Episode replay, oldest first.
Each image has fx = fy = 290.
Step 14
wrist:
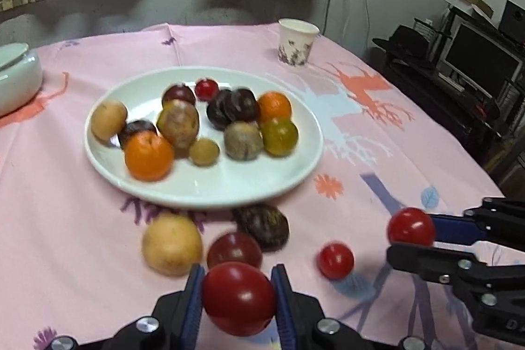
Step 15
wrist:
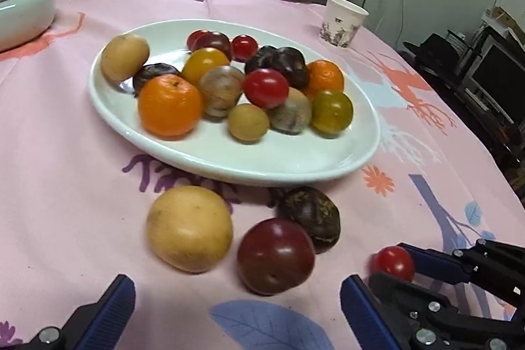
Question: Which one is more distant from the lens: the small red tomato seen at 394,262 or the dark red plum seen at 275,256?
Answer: small red tomato

